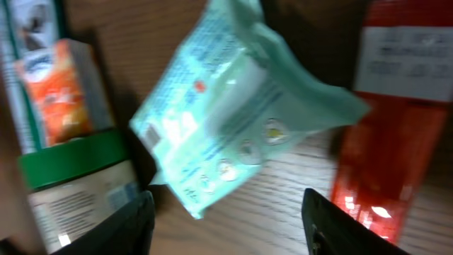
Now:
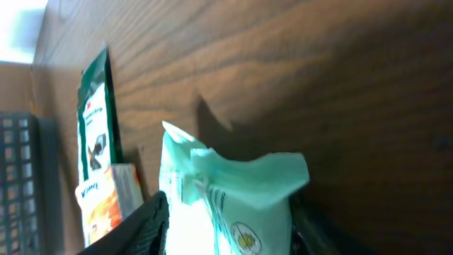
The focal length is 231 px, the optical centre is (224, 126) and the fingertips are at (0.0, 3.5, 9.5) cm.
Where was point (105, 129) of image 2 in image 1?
[46, 1]
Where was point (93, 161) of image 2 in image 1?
[27, 39]
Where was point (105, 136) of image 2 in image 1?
[44, 8]
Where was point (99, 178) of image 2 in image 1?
[47, 51]
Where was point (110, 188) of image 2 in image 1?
[66, 63]
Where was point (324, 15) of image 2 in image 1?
out of view
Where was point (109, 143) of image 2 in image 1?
[52, 18]
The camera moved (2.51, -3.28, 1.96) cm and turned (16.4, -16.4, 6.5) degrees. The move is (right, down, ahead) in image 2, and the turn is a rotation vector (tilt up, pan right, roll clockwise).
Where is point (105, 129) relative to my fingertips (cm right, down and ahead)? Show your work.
Same point in image 1: (46, 1)
Lens distortion: small
With the camera's turn undone = (46, 1) rotated by (-16.4, 16.4, -6.5) degrees = (138, 101)
Shift in x = 138 - 105 = 33 px
Pixels from centre = 138 - 224 = -86 px
Depth = (focal length * move right - pixels from centre * move ahead) / shift = (231 * 2.51 - (-86) * 1.96) / 33 = (579.81 - (-168.56)) / 33 = 748.37 / 33 = 22.7 cm
Right of the camera = (x - centre x) * depth / focal length = (105 - 224) * 22.7 / 231 = -11.7 cm
Down from the camera = (y - centre y) * depth / focal length = (129 - 126) * 22.7 / 231 = 0.3 cm
Offset = (right, down, depth) - fingertips = (-11.7, 0.3, 22.7) - (0.0, 3.5, 9.5) = (-11.7, -3.2, 13.2) cm
Between the fingers? no
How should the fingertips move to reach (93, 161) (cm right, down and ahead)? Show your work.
Same point in image 1: (27, 39)
Lens distortion: small
With the camera's turn undone = (27, 39) rotated by (-16.4, 16.4, -6.5) degrees = (123, 132)
Shift in x = 123 - 93 = 30 px
Pixels from centre = 123 - 224 = -101 px
Depth = (focal length * move right - pixels from centre * move ahead) / shift = (231 * 2.51 - (-101) * 1.96) / 30 = (579.81 - (-197.96)) / 30 = 777.77 / 30 = 25.9 cm
Right of the camera ≈ -14.9 cm
Down from the camera ≈ 3.9 cm
Offset = (right, down, depth) - fingertips = (-14.9, 3.9, 25.9) - (0.0, 3.5, 9.5) = (-14.9, 0.4, 16.4) cm
Between the fingers? no
